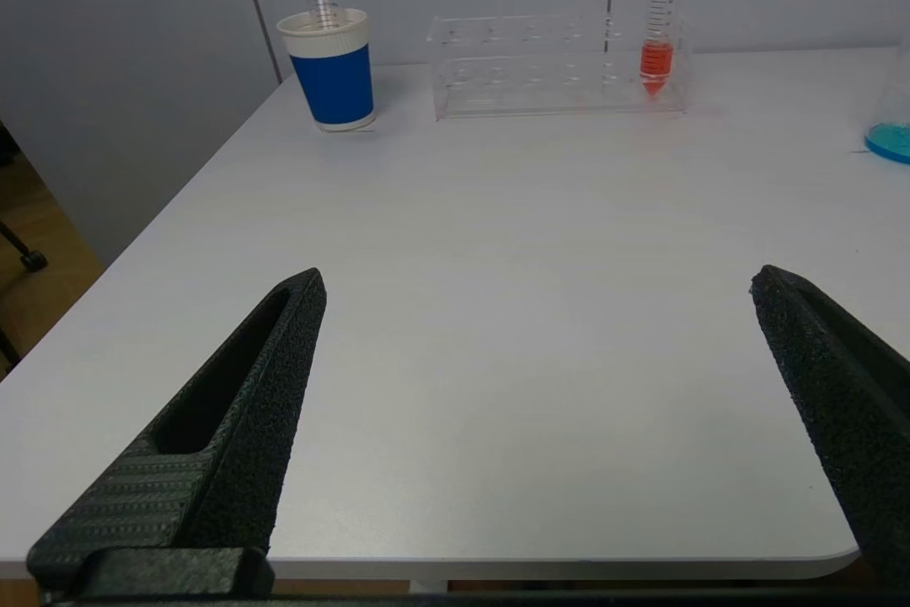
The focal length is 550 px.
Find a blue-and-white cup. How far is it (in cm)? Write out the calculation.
Position in the image: (332, 67)
Opposite edges: (299, 80), (368, 52)
Size in pixels = √((368 - 299)² + (80 - 52)²) = 74 px
True size ≈ 6.9 cm
Depth = focal length × true size / size in pixels = 550 × 6.9 / 74 = 51.3 cm
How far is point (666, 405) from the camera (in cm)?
26.4
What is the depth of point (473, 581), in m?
0.22
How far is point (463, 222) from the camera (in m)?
0.39
